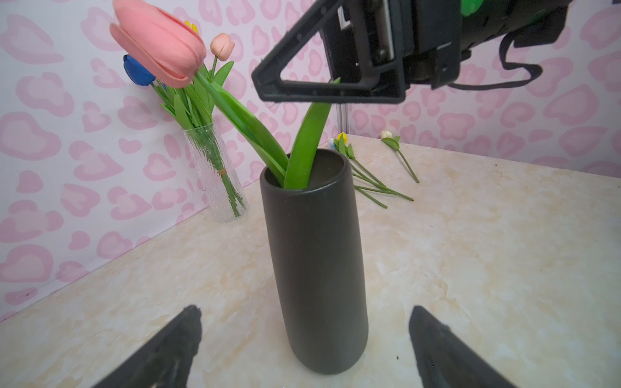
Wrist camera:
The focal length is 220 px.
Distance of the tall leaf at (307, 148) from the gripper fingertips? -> 9.6 cm
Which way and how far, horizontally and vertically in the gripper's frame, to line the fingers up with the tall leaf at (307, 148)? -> 0.5 cm right; 4.7 cm up
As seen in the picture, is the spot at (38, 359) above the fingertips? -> no
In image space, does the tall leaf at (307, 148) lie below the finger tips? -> no
